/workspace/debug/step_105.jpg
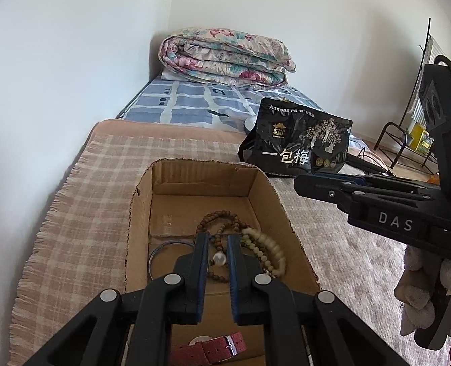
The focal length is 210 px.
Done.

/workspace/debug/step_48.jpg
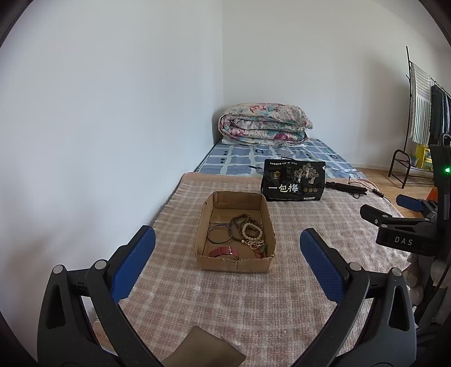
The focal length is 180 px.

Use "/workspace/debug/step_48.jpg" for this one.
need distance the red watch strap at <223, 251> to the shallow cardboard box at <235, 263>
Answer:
34 mm.
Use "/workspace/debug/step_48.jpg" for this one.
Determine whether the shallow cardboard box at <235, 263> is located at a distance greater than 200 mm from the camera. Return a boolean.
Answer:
True
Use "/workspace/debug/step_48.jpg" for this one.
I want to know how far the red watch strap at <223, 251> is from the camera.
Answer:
338 mm.
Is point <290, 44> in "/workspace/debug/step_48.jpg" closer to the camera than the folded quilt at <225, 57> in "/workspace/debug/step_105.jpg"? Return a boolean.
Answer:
False
